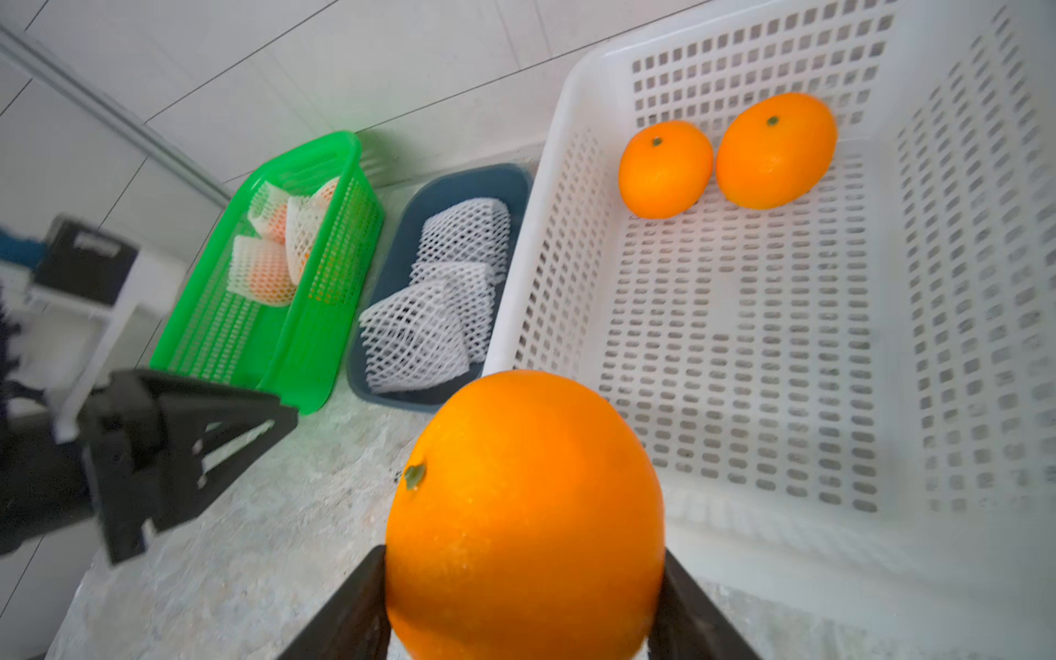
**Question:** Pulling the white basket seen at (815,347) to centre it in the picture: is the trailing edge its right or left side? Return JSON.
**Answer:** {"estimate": "right"}

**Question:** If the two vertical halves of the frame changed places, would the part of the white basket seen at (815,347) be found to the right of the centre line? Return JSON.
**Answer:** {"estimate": "no"}

